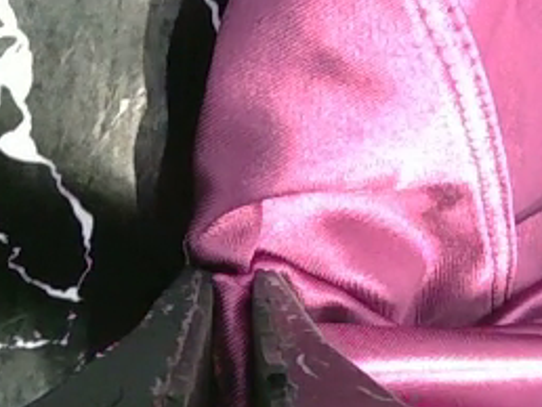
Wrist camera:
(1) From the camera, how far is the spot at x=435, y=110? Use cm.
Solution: 14.9
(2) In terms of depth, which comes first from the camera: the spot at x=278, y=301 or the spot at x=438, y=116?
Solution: spot at x=278, y=301
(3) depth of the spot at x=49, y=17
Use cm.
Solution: 11.6
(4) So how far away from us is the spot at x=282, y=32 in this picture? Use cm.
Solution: 12.9
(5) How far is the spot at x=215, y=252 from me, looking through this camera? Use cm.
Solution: 14.0
